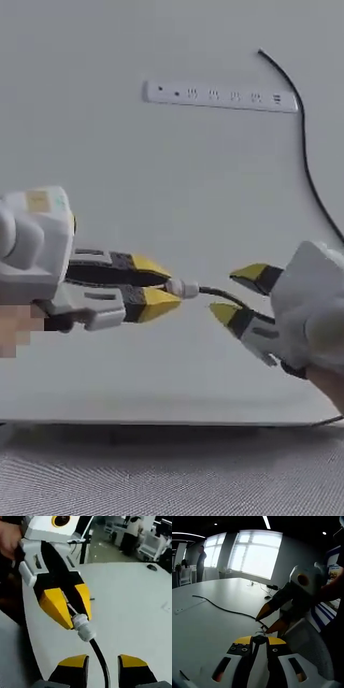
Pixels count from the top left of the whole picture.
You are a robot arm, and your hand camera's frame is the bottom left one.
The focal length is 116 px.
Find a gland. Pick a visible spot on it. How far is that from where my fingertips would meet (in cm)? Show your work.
Where the fingertips would meet: pixel (102, 653), depth ≈ 12.5 cm
Gland: pixel (81, 627), depth ≈ 11.7 cm
Forward = object depth − fingertip depth = 11.7 − 12.5 = -0.8 cm
Right of the fingertips ≈ -2.2 cm
Down from the fingertips ≈ -3.4 cm
Distance = √(forward² + right² + down²) = √((-0.8)² + (-2.2)² + (-3.4)²) = 4.1 cm
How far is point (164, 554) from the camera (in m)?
2.35
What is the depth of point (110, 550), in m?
3.44
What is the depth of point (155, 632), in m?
0.39
